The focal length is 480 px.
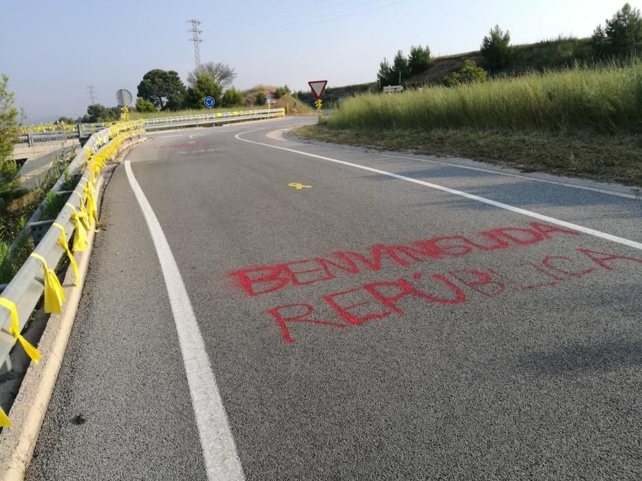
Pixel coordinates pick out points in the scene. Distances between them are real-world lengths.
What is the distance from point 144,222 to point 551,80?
9859 mm

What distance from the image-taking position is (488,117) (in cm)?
1268

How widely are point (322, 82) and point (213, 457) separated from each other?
75.0 feet

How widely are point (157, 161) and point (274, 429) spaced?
13838 millimetres

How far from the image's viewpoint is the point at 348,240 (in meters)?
5.41

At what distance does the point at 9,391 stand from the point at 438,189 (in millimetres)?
6317

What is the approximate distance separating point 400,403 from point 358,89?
7721 centimetres

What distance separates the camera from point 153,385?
2906mm

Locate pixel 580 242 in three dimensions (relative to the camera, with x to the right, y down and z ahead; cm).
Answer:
(260, 2, 481)

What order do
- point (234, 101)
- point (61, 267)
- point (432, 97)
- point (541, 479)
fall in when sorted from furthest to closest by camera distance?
point (234, 101) > point (432, 97) > point (61, 267) > point (541, 479)

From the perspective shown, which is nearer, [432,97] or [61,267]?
[61,267]

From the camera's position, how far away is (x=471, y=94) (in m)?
13.2

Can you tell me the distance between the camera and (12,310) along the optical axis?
268 centimetres

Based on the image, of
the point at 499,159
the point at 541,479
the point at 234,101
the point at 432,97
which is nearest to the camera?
the point at 541,479

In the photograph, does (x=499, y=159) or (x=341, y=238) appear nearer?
(x=341, y=238)

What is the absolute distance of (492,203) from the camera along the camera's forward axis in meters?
6.64

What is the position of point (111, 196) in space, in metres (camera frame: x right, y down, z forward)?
(-4.04, -0.86, 9.25)

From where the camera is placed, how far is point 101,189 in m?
10.1

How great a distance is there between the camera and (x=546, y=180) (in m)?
7.84

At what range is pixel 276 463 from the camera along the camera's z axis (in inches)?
88.7

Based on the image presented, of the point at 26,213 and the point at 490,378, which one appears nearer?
the point at 490,378

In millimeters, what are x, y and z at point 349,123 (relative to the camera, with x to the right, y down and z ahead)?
(1187, -4818, 19688)

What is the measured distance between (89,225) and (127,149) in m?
15.4
